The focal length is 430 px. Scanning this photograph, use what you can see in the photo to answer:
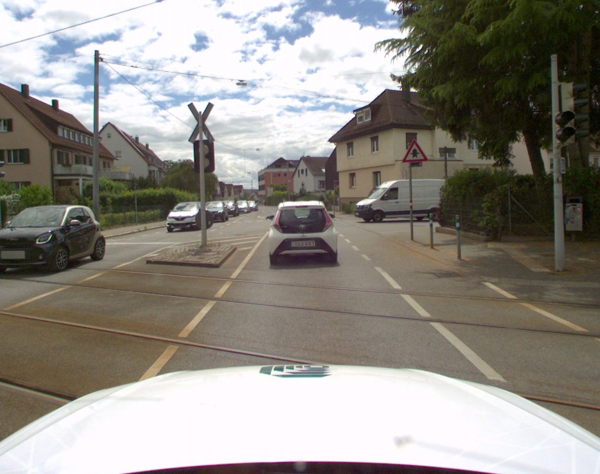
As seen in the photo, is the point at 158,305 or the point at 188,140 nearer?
the point at 158,305

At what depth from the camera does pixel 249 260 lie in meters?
10.7

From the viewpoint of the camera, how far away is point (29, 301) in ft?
22.7

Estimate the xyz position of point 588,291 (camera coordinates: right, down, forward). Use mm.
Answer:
(4484, 814, 6853)

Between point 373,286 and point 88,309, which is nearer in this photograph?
point 88,309

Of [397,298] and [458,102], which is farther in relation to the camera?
[458,102]

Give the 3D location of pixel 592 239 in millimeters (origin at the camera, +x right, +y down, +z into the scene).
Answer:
(7326, 42, 10924)

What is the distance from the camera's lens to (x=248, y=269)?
9533mm

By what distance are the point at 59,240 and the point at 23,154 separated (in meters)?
33.3

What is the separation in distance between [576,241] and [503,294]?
5.75 meters

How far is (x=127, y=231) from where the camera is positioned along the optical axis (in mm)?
23605

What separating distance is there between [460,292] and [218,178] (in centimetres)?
5160

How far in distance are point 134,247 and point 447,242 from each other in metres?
10.4

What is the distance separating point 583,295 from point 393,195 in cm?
1971

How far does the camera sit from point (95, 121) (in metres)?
22.9

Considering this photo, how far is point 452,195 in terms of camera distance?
14.5 metres

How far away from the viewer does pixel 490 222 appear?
1198 cm

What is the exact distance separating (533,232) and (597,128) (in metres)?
6.20

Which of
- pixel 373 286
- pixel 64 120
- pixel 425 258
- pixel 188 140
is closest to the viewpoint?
pixel 373 286

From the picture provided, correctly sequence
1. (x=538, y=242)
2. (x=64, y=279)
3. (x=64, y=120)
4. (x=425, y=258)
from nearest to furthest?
(x=64, y=279) → (x=425, y=258) → (x=538, y=242) → (x=64, y=120)

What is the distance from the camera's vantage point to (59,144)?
37.9m

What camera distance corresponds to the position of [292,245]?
944 cm

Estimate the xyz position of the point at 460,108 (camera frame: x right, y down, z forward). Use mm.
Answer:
(4629, -3668, 12165)
